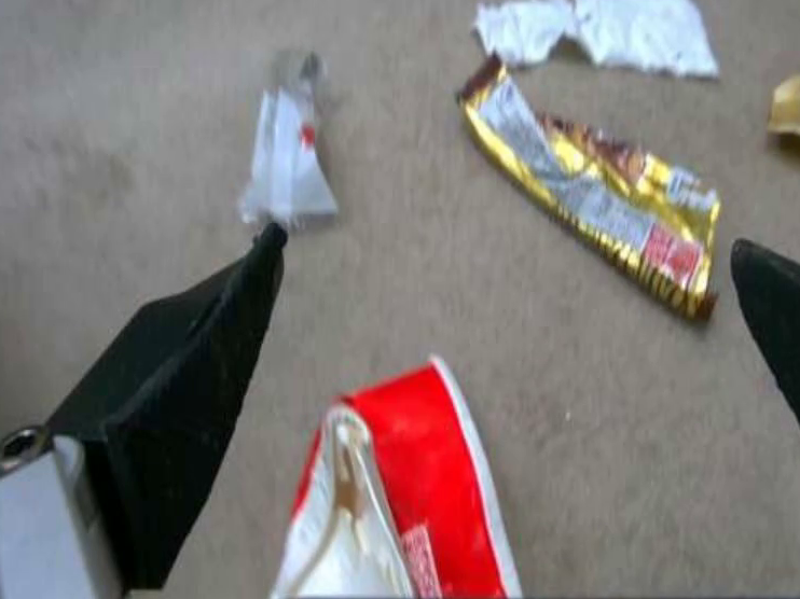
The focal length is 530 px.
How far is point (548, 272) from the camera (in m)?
0.307
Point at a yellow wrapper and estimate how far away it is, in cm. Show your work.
Position in the image: (644, 210)
Endpoints: (470, 80), (711, 264)
Apparent span = √((711 - 470)² + (264 - 80)²) = 303 px
Physical span ≈ 18.8 cm
Depth = focal length · physical span / apparent span = 530 · 18.8 / 303 = 32.9 cm
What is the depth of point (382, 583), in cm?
20.1
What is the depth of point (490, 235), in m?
0.319
